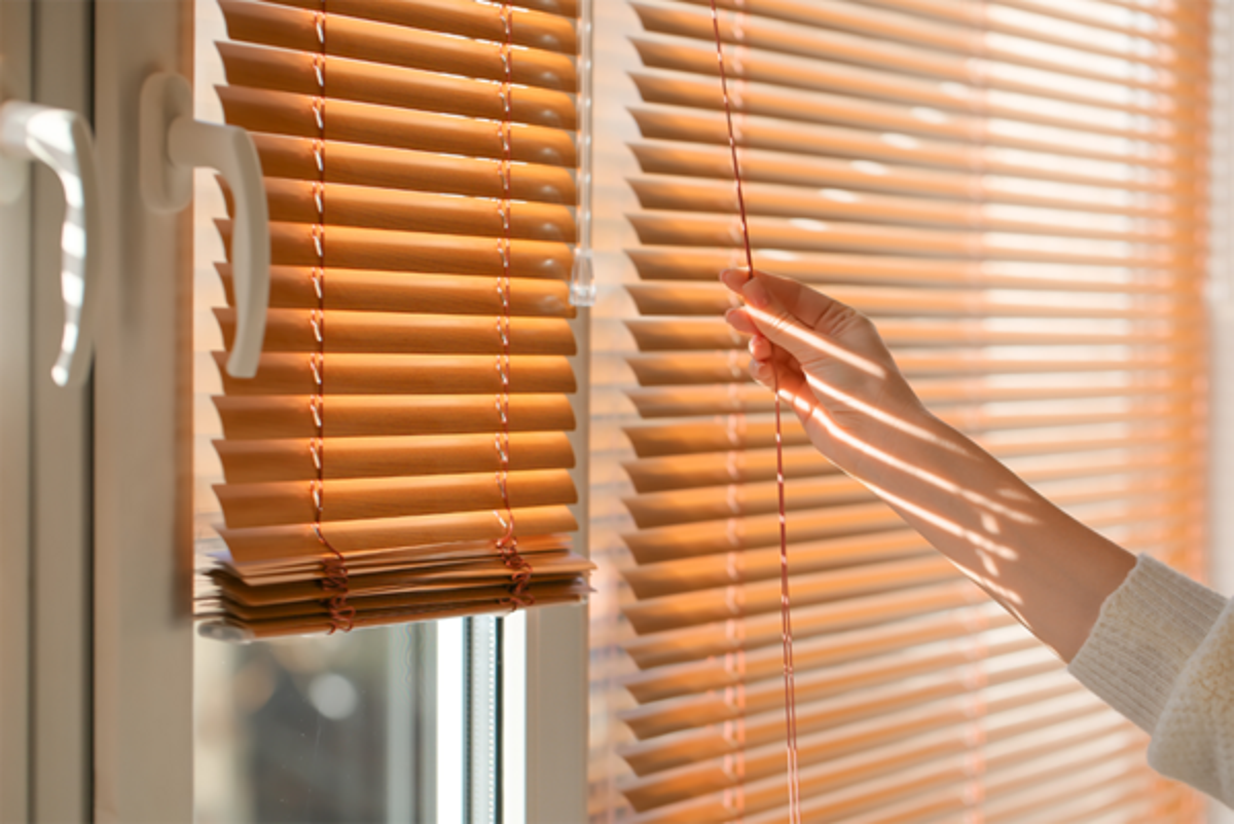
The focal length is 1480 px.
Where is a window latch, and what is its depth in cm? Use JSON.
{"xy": [177, 190], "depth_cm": 76.3}
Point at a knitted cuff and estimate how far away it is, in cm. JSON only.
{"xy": [1146, 640], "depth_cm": 79.5}
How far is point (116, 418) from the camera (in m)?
0.760
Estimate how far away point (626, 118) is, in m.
0.969
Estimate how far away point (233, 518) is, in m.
0.770
